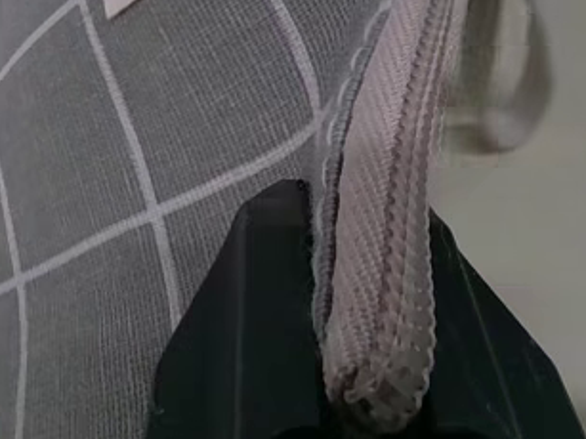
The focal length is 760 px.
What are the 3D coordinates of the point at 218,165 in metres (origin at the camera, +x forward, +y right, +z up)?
(0.111, -0.011, 0.008)

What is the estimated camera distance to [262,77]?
0.109 meters

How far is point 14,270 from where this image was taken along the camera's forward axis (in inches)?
5.48

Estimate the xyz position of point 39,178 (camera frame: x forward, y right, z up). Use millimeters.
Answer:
(140, -48, 8)

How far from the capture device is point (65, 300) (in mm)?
126

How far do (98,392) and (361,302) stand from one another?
2.51 inches

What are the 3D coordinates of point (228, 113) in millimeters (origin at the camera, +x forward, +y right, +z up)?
(112, -10, 16)

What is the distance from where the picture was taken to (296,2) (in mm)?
107

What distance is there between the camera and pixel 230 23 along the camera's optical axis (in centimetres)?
11.5

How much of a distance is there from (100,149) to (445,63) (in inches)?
2.73

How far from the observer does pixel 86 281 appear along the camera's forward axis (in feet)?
0.403

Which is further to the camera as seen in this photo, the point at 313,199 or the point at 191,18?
the point at 191,18

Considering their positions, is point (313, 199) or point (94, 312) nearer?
point (313, 199)

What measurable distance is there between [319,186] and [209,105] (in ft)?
0.142

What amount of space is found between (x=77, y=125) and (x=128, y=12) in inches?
0.90

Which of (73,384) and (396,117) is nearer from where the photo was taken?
(396,117)

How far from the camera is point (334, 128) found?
0.075 m

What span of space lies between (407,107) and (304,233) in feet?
0.053

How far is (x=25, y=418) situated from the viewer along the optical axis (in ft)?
0.411

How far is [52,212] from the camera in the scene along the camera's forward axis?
0.135 m

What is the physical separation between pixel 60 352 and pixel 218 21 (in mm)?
59
